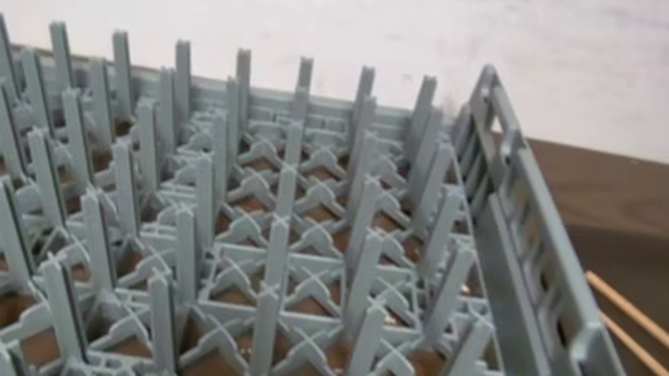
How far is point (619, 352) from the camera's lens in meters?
0.394

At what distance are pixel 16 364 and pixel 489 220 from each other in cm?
32.4

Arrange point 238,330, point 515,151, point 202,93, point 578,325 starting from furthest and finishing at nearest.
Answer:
point 202,93, point 515,151, point 238,330, point 578,325

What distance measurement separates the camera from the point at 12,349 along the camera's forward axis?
0.222 meters

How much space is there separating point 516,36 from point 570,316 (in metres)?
0.359

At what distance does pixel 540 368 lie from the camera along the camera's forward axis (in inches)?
12.00

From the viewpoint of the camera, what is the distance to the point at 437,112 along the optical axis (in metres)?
0.473

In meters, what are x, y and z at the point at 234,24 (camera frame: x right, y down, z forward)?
(-0.105, -0.170, 0.593)

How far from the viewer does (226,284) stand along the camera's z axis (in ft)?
1.236

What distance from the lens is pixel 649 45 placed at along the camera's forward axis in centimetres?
56.9

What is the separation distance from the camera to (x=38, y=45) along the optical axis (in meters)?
0.626

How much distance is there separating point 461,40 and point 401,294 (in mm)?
301

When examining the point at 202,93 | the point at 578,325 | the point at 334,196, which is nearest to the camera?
the point at 578,325

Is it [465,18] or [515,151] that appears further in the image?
[465,18]

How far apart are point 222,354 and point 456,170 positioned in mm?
288

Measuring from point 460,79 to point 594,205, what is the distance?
0.602 ft

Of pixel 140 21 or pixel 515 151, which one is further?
pixel 140 21

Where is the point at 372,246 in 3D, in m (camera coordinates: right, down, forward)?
(0.021, 0.033, 0.316)

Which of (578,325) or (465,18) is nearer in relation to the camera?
(578,325)

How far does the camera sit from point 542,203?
13.88 inches

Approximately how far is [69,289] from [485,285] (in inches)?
10.96

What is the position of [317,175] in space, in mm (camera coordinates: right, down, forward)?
(-16, -10, 503)

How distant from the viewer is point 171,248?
397 mm
